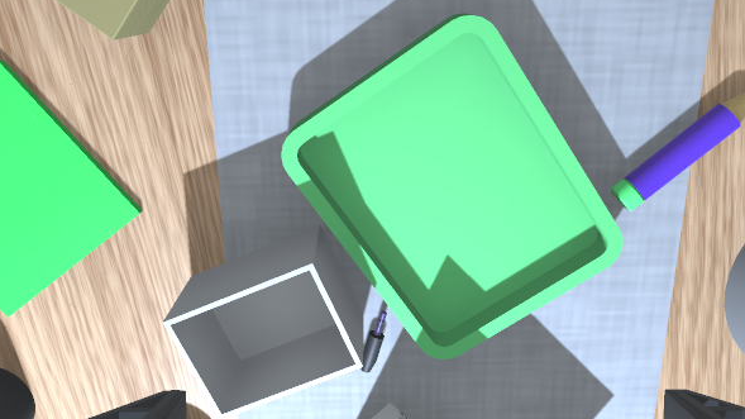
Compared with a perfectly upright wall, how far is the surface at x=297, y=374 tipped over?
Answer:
0 degrees
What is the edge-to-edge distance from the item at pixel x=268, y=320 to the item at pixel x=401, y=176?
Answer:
0.3 in
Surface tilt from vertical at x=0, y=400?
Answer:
4 degrees
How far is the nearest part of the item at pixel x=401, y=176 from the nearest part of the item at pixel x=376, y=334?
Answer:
0.3 in
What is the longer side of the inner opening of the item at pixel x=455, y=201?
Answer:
5.0 in
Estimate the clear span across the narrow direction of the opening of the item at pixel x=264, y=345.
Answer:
2.0 in
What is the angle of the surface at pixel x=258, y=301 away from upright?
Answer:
90 degrees
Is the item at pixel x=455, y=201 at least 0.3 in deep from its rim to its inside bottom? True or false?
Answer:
True
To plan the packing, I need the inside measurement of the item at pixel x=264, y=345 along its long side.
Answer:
2.7 in
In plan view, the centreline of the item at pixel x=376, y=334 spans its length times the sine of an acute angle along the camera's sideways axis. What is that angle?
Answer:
17 degrees
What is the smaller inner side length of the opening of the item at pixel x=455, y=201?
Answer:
3.9 in
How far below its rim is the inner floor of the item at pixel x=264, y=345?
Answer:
1.8 in
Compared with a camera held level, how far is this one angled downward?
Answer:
71 degrees
